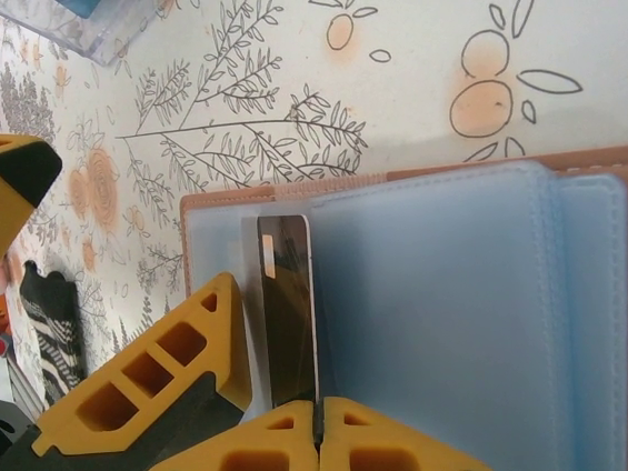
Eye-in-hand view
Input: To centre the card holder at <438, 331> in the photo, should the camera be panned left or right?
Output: Right.
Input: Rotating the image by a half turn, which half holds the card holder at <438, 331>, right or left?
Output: Left.
